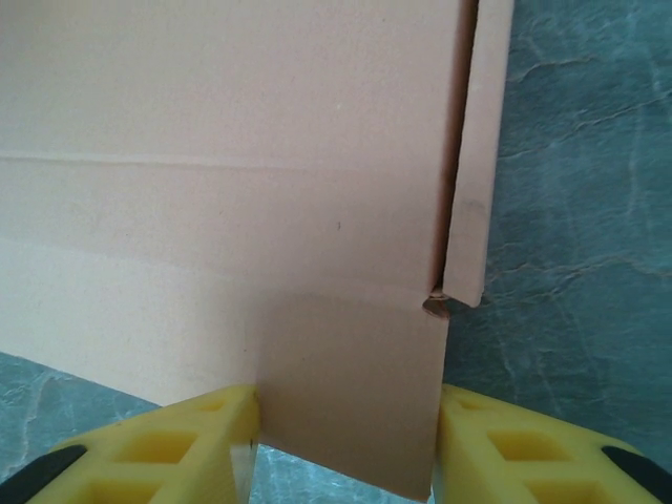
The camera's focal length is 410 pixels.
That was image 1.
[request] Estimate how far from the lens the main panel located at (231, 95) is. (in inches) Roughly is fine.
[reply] The photo places the main panel located at (231, 95) at a depth of 4 in.
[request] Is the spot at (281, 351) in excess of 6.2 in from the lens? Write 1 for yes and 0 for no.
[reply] 0
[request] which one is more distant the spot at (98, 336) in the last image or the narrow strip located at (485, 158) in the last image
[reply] In terms of distance to the camera, between the spot at (98, 336) in the last image and the narrow strip located at (485, 158) in the last image the larger belongs to the spot at (98, 336) in the last image.
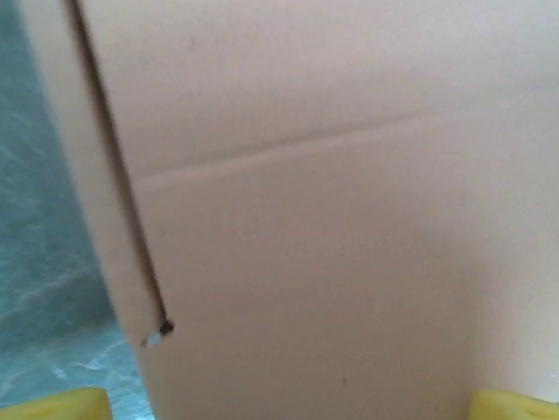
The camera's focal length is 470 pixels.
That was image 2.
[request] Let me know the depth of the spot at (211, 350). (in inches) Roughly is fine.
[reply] The spot at (211, 350) lies at roughly 3 in from the camera.
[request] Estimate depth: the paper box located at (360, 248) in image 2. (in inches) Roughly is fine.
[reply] The distance between the lens and the paper box located at (360, 248) in image 2 is 3 in.
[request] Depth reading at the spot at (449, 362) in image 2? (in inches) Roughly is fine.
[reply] The distance between the camera and the spot at (449, 362) in image 2 comes out to 3 in.
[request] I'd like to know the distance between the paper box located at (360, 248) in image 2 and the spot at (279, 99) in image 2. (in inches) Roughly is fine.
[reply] Taking depth into account, the paper box located at (360, 248) in image 2 and the spot at (279, 99) in image 2 are 1 in apart.
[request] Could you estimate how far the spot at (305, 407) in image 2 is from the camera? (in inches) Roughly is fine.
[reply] The depth of the spot at (305, 407) in image 2 is 3 in.
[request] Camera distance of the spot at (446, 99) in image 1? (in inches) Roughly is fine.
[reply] Along the camera's viewing axis, the spot at (446, 99) in image 1 is 3 in out.
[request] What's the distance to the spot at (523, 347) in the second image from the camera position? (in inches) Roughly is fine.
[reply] The scene depth at the spot at (523, 347) in the second image is 4 in.
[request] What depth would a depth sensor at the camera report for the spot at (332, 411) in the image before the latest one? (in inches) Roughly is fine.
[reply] By my estimate, the spot at (332, 411) in the image before the latest one is 3 in from the camera.
